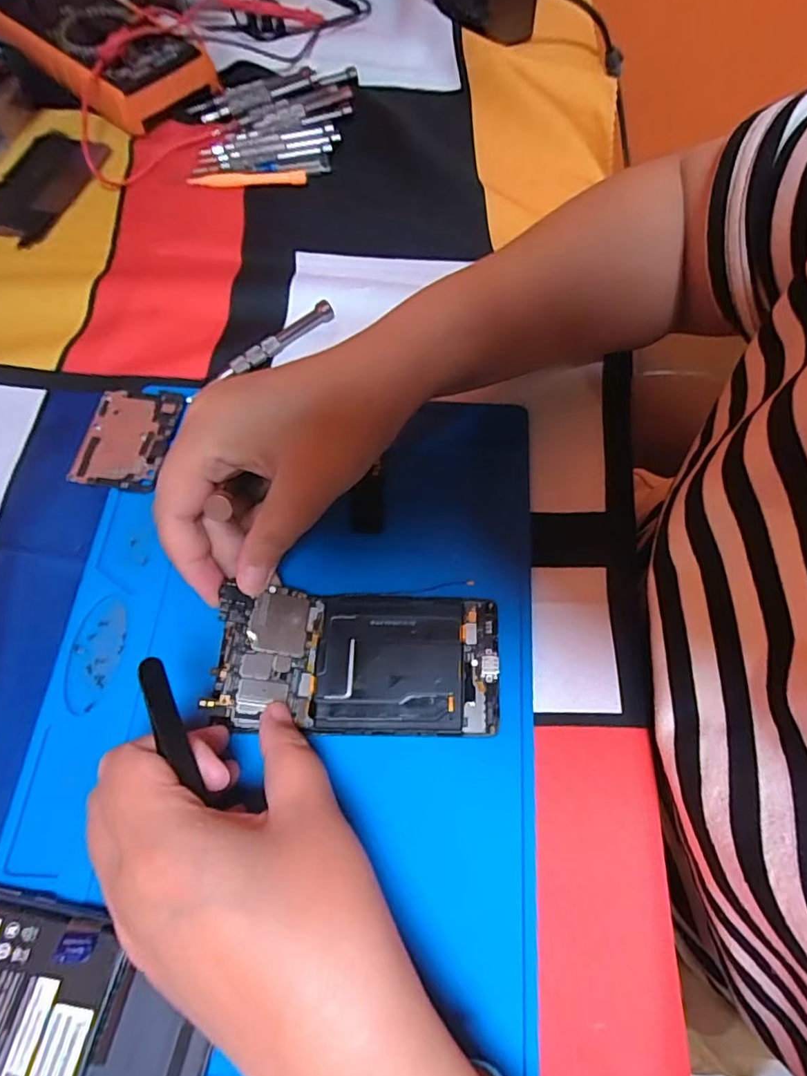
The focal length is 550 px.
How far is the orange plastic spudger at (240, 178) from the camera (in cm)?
39.5
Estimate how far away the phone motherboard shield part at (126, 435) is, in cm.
31.1
